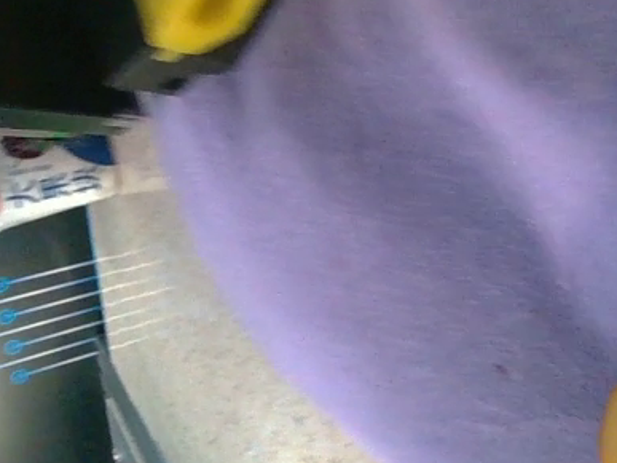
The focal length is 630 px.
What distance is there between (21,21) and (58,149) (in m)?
0.318

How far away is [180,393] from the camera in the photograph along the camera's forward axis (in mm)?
419

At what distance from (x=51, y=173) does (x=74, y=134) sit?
1.000 feet

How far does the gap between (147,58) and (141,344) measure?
1.348 ft

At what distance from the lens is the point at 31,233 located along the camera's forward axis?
620 millimetres

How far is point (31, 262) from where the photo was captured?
63.0cm

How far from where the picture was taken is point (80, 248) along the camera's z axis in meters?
0.653

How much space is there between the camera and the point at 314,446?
0.828 feet

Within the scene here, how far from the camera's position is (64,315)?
66.7 cm

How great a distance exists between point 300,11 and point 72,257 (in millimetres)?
578

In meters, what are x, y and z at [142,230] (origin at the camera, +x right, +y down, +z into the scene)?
(-0.112, -0.001, 0.417)

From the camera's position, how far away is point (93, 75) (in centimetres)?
13.0

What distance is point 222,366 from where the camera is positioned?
333mm

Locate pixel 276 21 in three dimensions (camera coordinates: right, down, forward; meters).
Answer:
(-0.007, -0.048, 0.139)

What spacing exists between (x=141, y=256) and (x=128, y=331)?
0.121m

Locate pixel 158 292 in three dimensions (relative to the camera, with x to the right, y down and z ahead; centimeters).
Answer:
(-10.0, 4.0, 41.4)

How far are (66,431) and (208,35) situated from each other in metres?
0.697

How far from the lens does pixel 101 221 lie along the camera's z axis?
53.2cm
